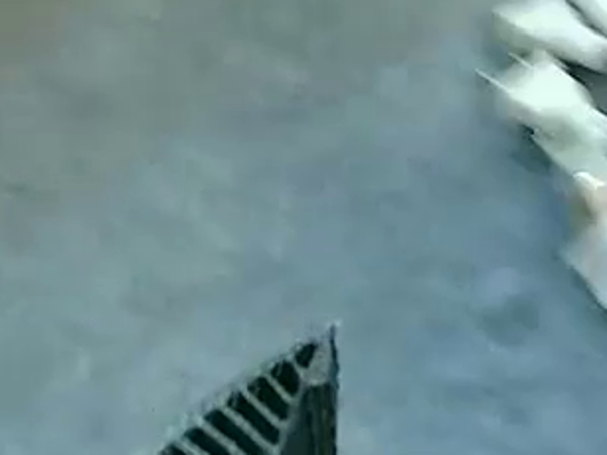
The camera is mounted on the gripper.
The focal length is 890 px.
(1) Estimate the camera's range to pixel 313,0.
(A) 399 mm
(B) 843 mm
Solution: (A) 399 mm
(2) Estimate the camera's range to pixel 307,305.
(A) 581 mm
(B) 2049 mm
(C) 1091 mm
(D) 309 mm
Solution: (D) 309 mm
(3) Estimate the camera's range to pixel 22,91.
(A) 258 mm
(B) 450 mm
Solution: (B) 450 mm
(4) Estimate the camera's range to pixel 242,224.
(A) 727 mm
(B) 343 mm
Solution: (B) 343 mm
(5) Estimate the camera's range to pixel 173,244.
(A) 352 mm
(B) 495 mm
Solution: (A) 352 mm
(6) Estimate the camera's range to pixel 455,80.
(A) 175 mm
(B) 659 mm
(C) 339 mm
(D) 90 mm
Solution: (C) 339 mm
